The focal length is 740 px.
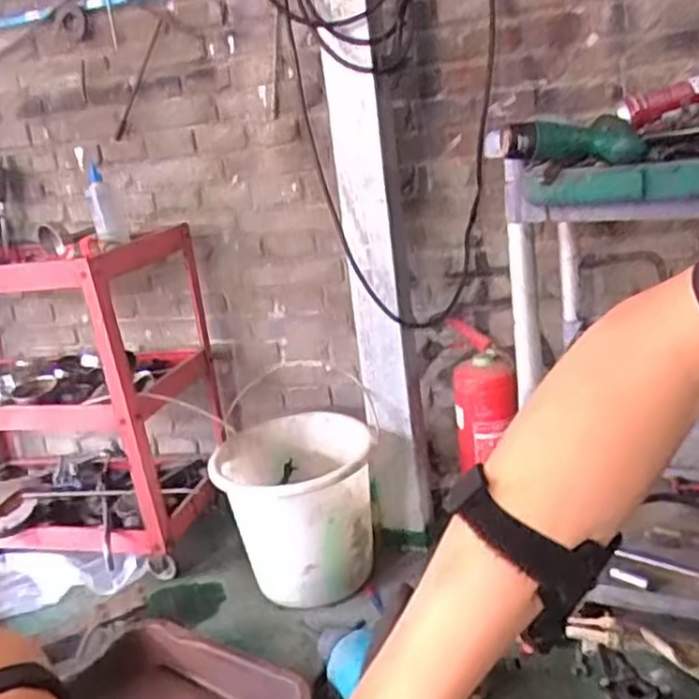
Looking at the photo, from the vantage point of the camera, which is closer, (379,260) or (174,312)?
(379,260)

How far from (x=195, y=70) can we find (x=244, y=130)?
187mm

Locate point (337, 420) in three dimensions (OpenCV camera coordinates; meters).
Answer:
(-0.027, 0.165, 1.742)

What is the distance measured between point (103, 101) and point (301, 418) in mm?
949

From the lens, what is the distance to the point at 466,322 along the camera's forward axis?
1.738 m

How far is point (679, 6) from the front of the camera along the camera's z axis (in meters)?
1.496

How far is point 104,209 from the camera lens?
1641 mm

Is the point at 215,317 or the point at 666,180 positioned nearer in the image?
the point at 666,180

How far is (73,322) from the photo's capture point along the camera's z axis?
6.839ft

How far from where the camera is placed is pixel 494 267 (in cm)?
170.6

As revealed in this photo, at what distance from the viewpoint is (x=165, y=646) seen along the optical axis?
135.3 cm

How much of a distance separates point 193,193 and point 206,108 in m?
0.208

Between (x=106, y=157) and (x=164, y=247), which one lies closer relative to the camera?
(x=164, y=247)

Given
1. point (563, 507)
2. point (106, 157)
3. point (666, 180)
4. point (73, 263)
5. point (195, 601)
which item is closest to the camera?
point (563, 507)

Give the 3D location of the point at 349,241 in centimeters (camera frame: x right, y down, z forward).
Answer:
(0.1, -22.4, 153.8)

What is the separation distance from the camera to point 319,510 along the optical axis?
147.7 centimetres

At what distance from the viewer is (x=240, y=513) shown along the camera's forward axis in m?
1.494

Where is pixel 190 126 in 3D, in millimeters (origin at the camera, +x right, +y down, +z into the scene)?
(-390, -549, 1828)

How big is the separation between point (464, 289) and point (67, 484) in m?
1.166

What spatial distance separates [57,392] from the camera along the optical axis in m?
1.719

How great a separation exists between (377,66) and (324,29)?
0.127m

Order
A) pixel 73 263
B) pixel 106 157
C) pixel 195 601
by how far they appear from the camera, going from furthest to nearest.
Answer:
1. pixel 106 157
2. pixel 195 601
3. pixel 73 263

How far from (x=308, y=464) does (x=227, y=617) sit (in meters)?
0.366
